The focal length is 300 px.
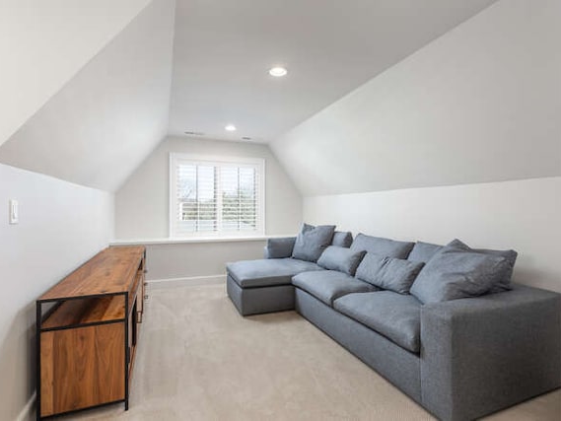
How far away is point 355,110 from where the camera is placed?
321cm

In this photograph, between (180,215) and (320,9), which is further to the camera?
(180,215)

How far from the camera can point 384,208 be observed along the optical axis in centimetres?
394

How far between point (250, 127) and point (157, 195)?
192cm

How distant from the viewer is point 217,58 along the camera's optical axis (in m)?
2.42

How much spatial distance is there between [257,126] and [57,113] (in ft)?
9.89

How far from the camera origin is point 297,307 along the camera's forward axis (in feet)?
11.6

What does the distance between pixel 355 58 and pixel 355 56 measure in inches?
1.3

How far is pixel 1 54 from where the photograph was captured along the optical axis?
1338 millimetres

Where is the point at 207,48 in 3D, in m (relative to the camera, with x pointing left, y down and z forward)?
(0.55, -1.22, 2.27)

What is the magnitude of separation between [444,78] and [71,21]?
2368 millimetres

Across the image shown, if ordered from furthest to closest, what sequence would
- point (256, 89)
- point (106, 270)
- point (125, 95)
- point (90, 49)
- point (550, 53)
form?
point (256, 89)
point (106, 270)
point (125, 95)
point (550, 53)
point (90, 49)

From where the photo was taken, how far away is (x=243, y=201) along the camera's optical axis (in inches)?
215

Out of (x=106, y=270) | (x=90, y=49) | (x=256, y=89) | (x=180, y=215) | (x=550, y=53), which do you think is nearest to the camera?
(x=90, y=49)

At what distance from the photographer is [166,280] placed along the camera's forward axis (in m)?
4.59

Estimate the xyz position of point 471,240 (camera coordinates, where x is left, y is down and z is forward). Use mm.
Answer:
(-1789, 276, 2827)

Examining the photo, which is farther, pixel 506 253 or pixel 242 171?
pixel 242 171

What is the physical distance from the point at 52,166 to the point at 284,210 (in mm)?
4103

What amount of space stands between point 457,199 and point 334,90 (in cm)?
163

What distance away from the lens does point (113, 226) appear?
15.2ft

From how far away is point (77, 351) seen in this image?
1.77 m

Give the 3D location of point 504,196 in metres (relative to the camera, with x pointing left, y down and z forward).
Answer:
(-1.91, -0.12, 2.59)

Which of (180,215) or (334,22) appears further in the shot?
(180,215)
